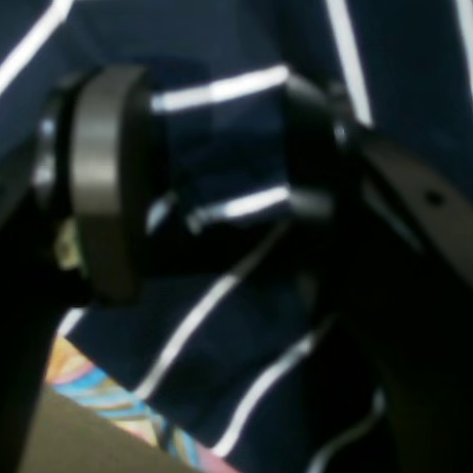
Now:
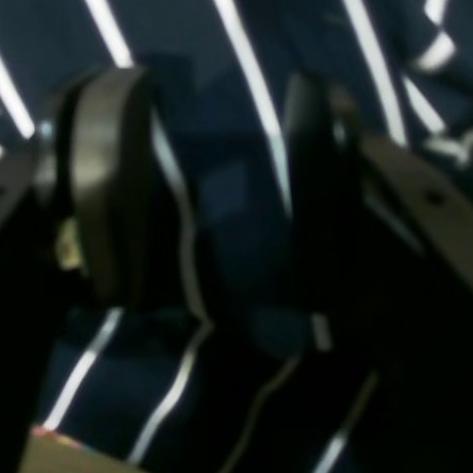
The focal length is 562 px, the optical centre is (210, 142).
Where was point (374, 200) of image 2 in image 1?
on the gripper
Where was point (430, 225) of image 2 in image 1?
on the gripper
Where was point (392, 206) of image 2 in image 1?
on the gripper
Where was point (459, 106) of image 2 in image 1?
out of view
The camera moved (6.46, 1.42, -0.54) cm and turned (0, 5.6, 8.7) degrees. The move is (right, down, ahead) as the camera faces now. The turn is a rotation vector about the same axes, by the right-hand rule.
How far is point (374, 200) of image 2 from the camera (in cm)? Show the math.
Same point in image 1: it moves with the camera, so can't triangulate
Depth ≈ 8.5 cm
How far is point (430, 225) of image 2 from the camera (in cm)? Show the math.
Same point in image 1: it moves with the camera, so can't triangulate
Depth ≈ 7.4 cm
